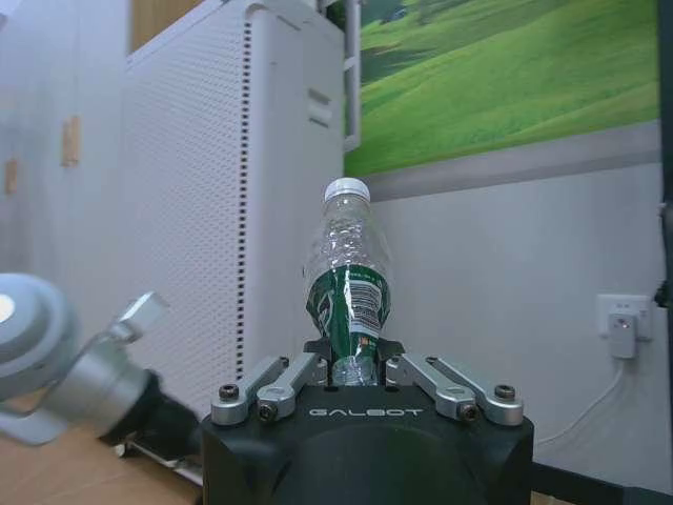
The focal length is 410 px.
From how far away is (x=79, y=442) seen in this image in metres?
1.14

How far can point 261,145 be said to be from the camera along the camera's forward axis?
772 mm

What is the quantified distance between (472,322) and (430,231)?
0.26 meters

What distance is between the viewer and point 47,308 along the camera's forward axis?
0.32m

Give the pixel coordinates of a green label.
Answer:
(348,284)

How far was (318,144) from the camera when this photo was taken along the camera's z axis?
90.2 centimetres

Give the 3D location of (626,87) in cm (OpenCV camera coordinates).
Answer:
(59.6, -34.0, 82.0)

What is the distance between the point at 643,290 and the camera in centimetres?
79.0

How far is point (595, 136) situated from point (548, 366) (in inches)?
19.71

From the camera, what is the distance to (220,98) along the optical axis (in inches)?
32.43

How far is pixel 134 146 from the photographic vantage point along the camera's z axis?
106.3 centimetres

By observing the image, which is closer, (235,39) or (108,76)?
(235,39)

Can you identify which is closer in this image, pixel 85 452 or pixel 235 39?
pixel 235 39

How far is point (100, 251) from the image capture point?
1240mm

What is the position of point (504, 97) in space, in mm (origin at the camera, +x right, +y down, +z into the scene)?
(415, -380, 976)

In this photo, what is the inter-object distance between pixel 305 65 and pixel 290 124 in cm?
14.8

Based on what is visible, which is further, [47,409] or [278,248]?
[278,248]

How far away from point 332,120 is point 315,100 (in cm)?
6.6
